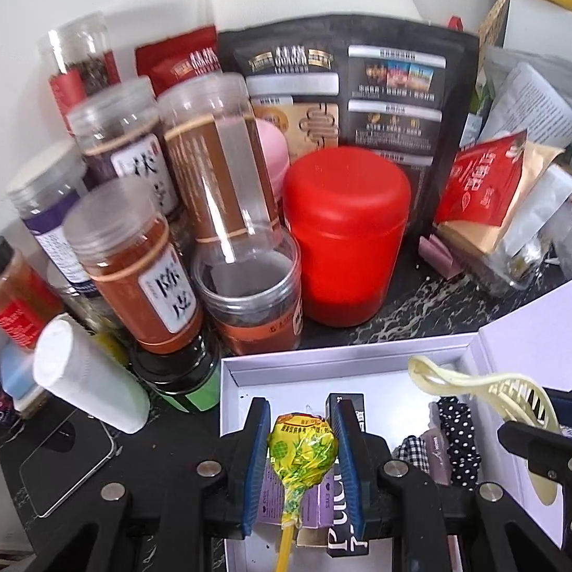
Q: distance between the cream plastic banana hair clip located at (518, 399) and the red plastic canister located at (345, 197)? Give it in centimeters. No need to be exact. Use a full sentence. The estimated distance from the red plastic canister located at (345, 197) to the cream plastic banana hair clip located at (518, 399) is 16 centimeters.
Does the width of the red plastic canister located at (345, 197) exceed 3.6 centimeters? Yes.
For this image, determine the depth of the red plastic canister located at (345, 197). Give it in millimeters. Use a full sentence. Looking through the camera, the red plastic canister located at (345, 197) is about 204 millimeters away.
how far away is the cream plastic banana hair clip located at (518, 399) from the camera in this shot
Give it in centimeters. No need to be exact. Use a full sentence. From the lens, the cream plastic banana hair clip located at (518, 399) is about 11 centimeters away.
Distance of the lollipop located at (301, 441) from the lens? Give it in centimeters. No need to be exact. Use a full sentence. The lollipop located at (301, 441) appears at a camera distance of 10 centimeters.
